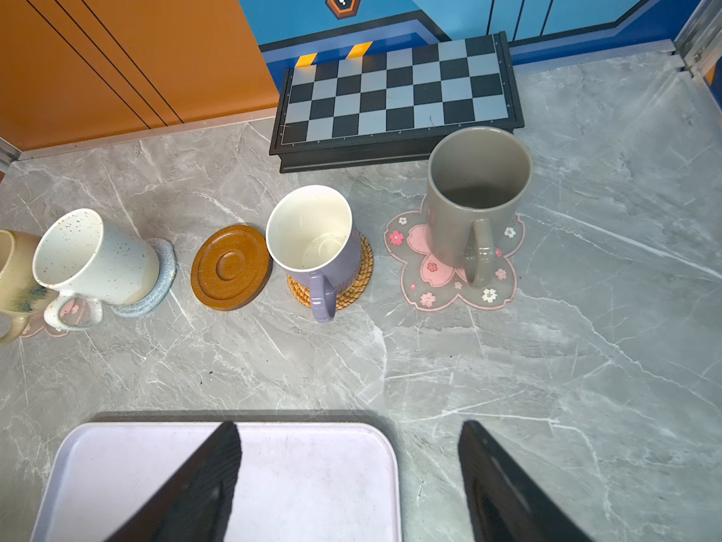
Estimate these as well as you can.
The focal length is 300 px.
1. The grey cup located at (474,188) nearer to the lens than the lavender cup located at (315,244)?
yes
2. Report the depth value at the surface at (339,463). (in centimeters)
29.4 centimeters
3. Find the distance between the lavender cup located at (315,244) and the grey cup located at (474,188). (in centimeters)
18.8 centimeters
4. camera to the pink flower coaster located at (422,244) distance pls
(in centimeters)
35.9 centimeters
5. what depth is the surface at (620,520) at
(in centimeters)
25.3 centimeters
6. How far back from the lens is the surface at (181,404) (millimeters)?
343 millimeters
